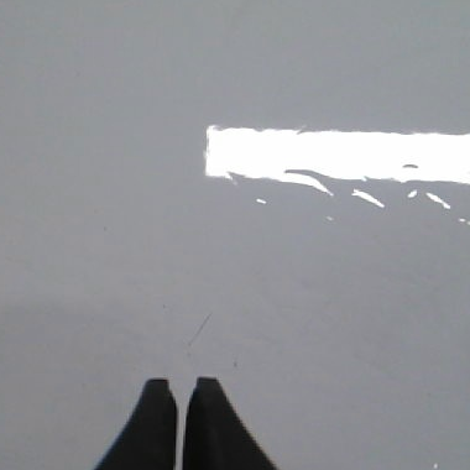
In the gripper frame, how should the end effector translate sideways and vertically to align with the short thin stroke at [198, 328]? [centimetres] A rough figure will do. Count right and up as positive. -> 1, -5
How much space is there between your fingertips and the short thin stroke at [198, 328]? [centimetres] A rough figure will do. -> 13
